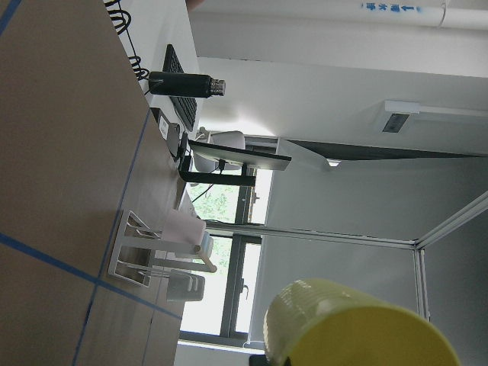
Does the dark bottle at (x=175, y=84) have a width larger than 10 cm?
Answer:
no
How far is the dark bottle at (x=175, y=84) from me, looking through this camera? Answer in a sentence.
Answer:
It's roughly 106.1 cm from the lens.
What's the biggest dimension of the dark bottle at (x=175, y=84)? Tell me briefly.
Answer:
Best guess, 22.7 cm.
